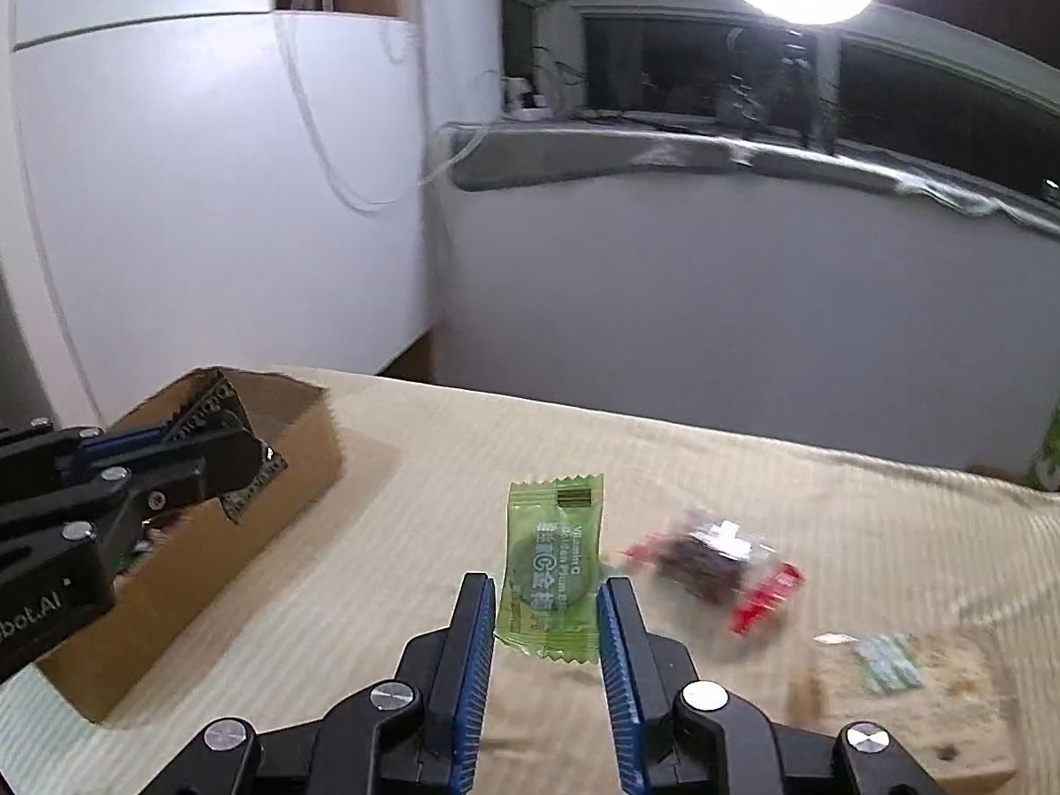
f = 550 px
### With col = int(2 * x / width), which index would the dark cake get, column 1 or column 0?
Column 1

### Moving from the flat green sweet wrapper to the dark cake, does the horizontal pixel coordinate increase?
Yes

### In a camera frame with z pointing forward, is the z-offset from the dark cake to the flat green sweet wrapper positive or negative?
Negative

